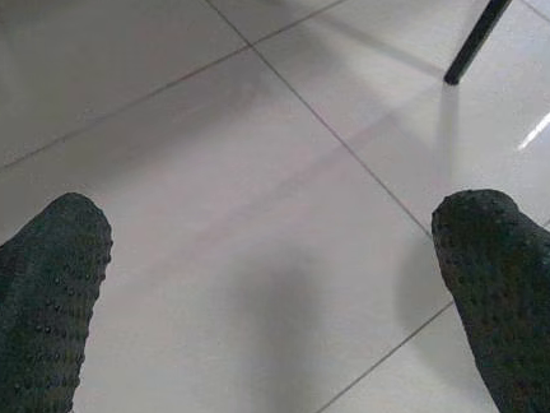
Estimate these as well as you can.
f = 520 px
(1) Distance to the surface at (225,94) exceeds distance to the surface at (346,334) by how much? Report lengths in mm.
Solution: 150 mm
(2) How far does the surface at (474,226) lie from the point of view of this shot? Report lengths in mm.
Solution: 90 mm
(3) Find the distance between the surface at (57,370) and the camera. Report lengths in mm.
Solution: 74 mm
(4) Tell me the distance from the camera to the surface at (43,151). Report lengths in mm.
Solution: 801 mm
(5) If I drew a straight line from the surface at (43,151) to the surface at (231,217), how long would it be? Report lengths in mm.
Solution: 322 mm
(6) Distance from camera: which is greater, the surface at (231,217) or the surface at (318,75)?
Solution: the surface at (318,75)
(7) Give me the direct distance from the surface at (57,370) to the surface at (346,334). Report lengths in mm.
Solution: 690 mm
